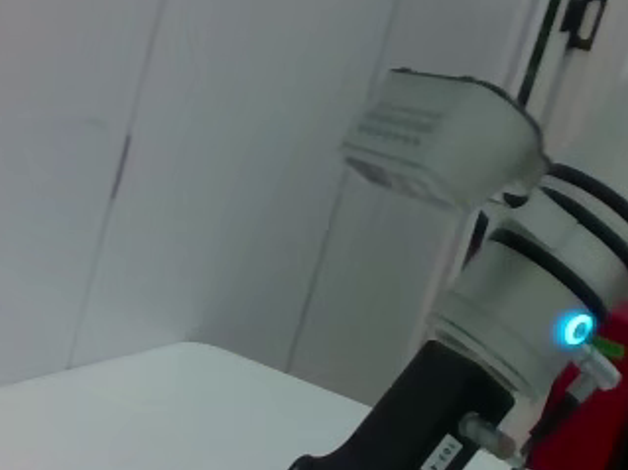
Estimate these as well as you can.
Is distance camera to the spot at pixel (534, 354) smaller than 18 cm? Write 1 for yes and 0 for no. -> 0
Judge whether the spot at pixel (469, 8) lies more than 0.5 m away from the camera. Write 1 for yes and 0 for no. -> 1
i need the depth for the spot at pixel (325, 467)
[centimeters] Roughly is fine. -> 46 cm
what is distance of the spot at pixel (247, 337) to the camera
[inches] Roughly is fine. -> 39 in
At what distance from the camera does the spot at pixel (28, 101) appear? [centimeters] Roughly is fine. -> 63 cm
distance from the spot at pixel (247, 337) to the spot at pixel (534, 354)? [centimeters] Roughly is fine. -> 56 cm
